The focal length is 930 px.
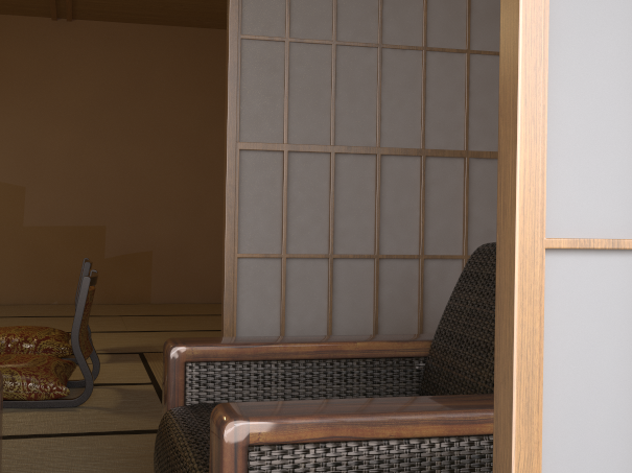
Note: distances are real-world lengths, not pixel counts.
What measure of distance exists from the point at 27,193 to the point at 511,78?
762 cm

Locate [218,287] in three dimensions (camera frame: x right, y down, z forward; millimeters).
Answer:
(-886, 466, 8457)

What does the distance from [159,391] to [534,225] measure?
3581 mm

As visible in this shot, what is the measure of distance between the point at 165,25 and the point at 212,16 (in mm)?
639

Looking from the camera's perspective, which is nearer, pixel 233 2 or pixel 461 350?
pixel 461 350

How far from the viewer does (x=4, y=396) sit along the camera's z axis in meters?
3.79

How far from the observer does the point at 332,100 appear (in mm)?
2546

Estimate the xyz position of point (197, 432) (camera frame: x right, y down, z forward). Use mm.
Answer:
(-218, 362, 1720)

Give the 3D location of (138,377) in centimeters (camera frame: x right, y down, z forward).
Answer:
(-88, 70, 459)

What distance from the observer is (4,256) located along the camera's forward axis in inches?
314

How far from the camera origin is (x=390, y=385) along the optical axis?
2.15 metres

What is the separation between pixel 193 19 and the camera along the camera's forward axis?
7978 mm

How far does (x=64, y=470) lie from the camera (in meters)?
2.93

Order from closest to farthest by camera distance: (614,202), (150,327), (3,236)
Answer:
(614,202)
(150,327)
(3,236)

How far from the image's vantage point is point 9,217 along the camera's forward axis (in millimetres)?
7970

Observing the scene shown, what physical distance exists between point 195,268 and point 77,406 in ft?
14.9

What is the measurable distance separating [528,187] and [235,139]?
5.49 ft

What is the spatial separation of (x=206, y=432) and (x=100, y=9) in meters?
6.55

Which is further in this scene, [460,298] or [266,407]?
[460,298]

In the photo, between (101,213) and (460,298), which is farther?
(101,213)

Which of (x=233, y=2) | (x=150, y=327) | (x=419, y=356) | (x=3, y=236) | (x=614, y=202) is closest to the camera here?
(x=419, y=356)

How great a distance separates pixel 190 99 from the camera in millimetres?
8341

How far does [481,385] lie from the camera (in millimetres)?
1836
